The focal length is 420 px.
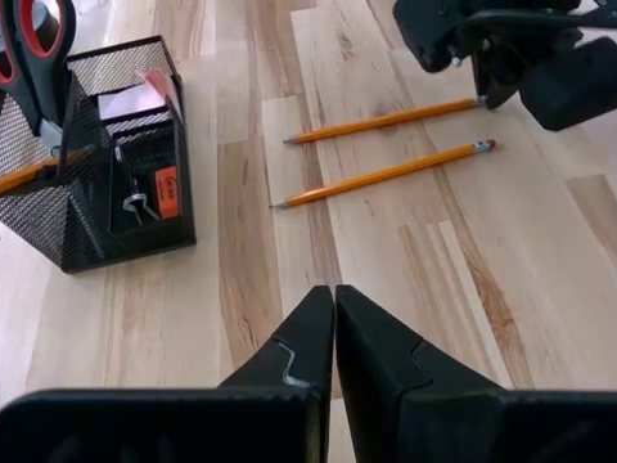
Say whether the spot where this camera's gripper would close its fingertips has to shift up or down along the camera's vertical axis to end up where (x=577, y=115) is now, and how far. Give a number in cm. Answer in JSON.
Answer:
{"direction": "up", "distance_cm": 8.9}

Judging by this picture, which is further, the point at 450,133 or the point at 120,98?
the point at 120,98

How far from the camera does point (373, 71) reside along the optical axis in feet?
1.35

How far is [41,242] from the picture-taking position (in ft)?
0.93

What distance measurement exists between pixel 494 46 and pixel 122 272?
30.7 cm

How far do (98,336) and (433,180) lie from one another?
0.913ft

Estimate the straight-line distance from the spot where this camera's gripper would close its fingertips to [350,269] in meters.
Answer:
0.19

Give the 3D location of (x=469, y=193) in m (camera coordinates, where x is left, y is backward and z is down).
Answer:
(-0.125, -0.326, -0.029)

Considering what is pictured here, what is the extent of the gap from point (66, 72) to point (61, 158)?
0.241 feet

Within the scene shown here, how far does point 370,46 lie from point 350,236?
0.23 metres

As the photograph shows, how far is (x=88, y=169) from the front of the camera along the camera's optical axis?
0.29 meters

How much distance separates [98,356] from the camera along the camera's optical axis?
28.4 centimetres

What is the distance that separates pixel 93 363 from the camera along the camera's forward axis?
0.28 m

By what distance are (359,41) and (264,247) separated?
260mm

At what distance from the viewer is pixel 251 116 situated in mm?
395

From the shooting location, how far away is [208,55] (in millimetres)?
452

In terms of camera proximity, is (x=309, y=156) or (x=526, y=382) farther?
(x=309, y=156)

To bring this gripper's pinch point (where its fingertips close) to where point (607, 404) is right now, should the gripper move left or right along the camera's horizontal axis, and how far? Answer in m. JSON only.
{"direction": "right", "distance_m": 0.017}

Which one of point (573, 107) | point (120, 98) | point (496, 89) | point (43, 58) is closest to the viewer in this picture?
point (573, 107)

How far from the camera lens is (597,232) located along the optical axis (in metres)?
0.30

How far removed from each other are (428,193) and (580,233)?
10.9 centimetres

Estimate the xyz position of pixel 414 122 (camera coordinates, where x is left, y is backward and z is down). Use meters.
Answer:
(-0.094, -0.371, -0.096)

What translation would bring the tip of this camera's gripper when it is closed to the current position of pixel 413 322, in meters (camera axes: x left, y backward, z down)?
(-0.061, -0.167, 0.040)

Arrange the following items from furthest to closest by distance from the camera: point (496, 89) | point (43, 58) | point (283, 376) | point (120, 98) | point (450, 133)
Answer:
1. point (120, 98)
2. point (450, 133)
3. point (496, 89)
4. point (43, 58)
5. point (283, 376)

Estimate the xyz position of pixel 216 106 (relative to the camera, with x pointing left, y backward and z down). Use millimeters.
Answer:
(90, -408, -123)

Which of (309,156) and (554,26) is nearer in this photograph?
(554,26)

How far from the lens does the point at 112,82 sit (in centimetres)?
41.2
